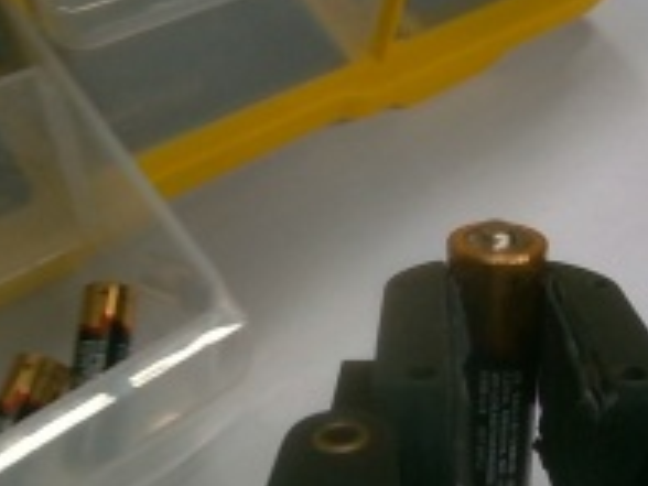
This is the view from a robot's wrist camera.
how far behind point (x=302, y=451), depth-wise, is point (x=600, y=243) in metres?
0.214
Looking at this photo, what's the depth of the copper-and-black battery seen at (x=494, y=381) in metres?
0.089
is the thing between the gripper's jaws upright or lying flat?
it's standing upright between the jaws.
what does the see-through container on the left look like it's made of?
it looks like it's made of clear plastic.
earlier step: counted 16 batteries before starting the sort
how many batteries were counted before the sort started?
16 batteries were counted before the sort started.
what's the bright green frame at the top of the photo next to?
the frame is yellow, not green; it's next to the clear container
